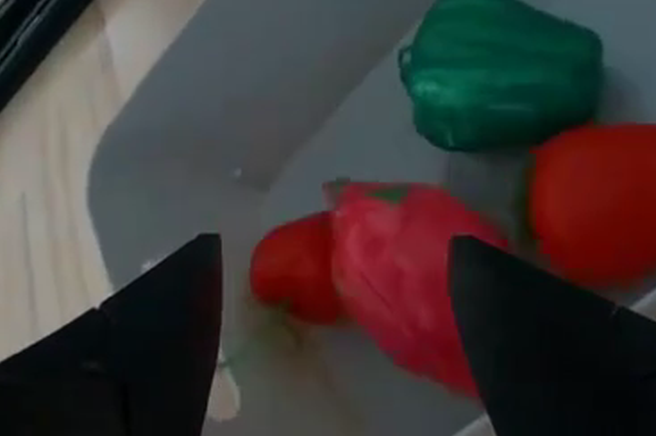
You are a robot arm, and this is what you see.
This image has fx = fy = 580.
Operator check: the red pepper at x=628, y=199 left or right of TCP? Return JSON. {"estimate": "right"}
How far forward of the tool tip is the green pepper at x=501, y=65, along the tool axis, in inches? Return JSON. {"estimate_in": 2.6}
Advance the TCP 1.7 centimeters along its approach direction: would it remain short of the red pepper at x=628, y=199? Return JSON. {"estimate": true}
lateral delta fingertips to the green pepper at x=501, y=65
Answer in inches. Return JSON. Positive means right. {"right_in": 2.0}
